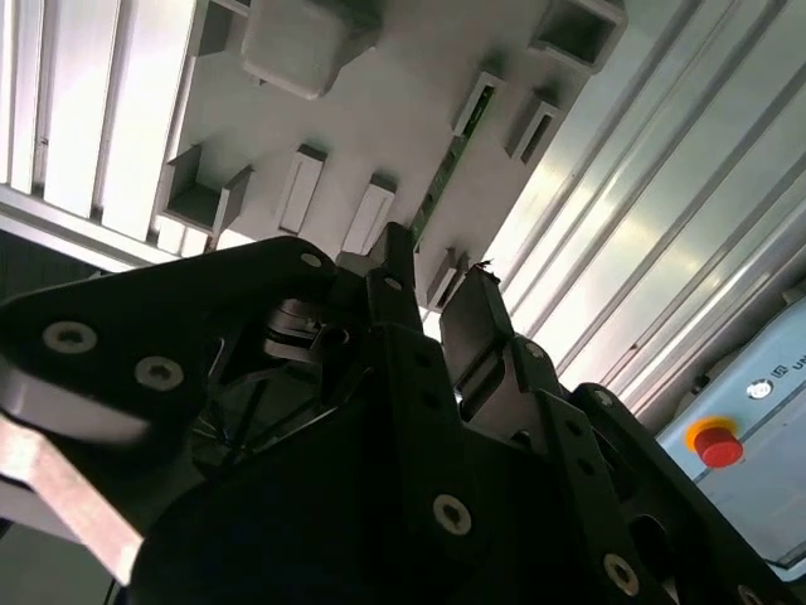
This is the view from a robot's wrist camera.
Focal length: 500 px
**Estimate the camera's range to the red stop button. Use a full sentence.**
The scene depth at the red stop button is 0.348 meters.

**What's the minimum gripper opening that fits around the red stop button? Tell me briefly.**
In reality, the red stop button is 0.030 meters wide.

